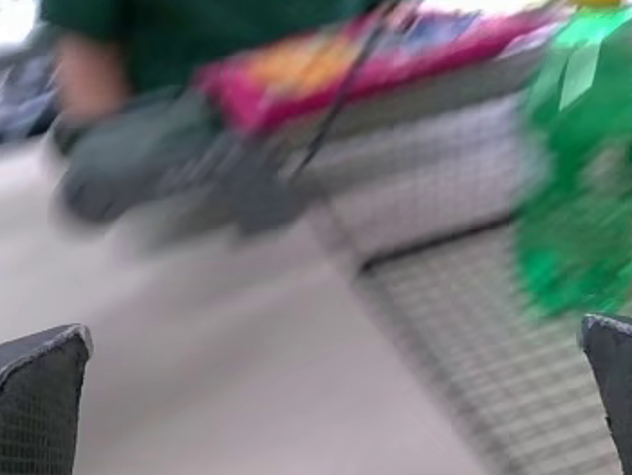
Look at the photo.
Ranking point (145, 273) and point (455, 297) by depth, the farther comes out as point (145, 273).
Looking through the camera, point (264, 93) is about 47.2 centimeters away.
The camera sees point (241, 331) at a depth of 40.1 centimeters.
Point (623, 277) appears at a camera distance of 37.9 centimeters.
